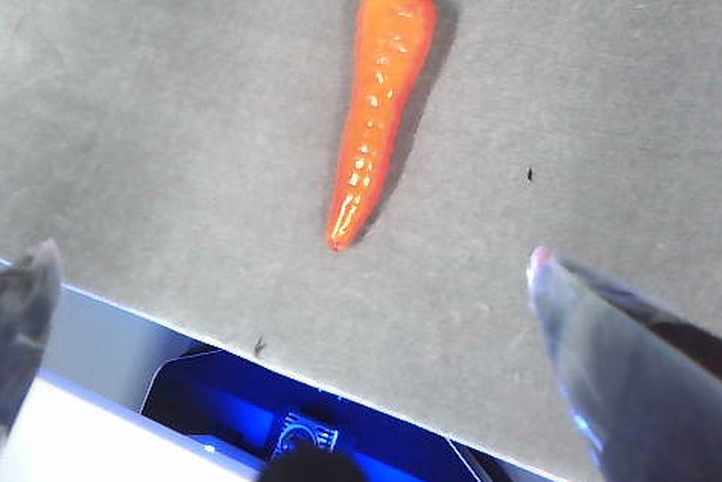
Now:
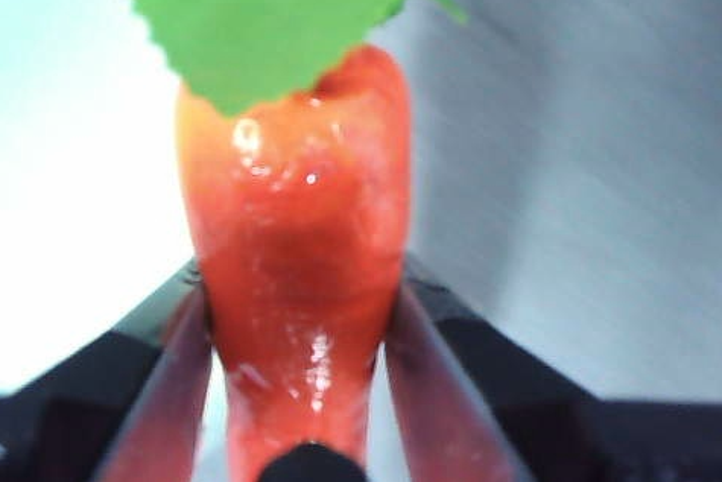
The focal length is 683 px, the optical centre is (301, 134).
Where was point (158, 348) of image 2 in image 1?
on the gripper
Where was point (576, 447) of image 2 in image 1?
on the gripper
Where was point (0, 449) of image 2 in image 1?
on the gripper
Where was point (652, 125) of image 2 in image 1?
out of view
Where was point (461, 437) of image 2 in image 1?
on the gripper
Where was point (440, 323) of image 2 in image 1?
on the gripper
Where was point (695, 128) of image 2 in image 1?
out of view
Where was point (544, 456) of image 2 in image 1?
on the gripper
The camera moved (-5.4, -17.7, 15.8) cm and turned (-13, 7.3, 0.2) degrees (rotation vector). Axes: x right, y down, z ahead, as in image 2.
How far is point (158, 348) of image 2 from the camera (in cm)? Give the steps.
In image 1: it moves with the camera, so can't triangulate
Depth by eye ≈ 9.9 cm
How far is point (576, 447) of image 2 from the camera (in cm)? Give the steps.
In image 1: it moves with the camera, so can't triangulate
Depth by eye ≈ 7.6 cm
